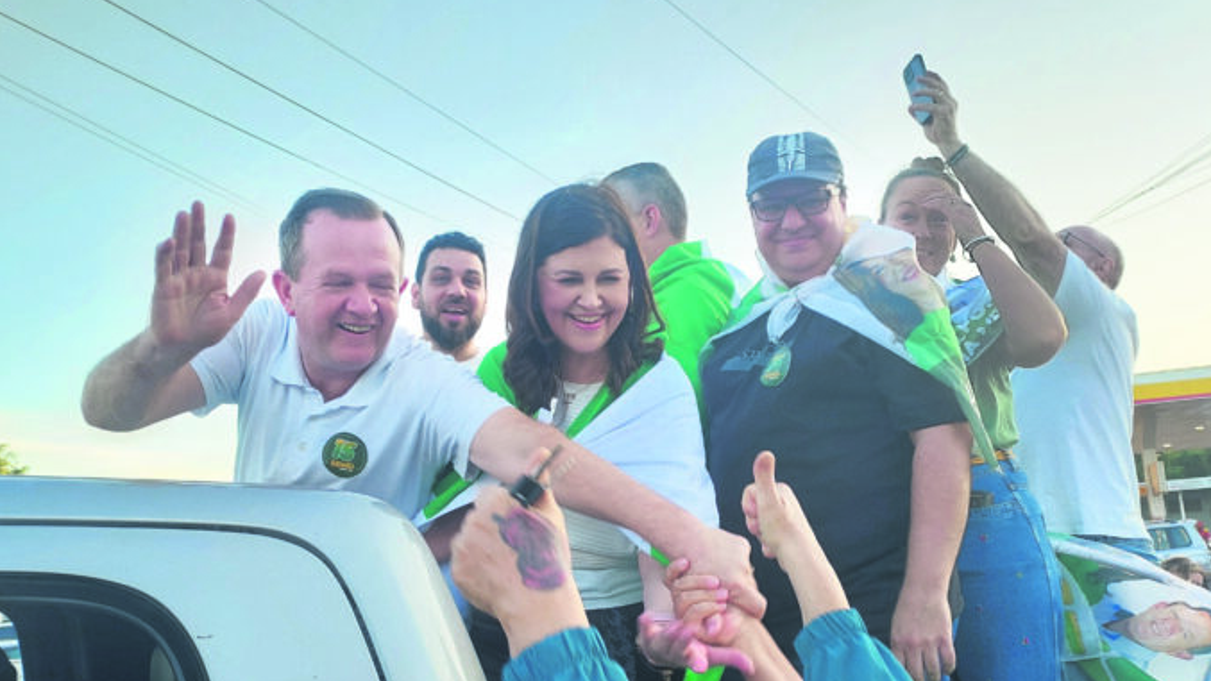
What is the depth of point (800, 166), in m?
1.893
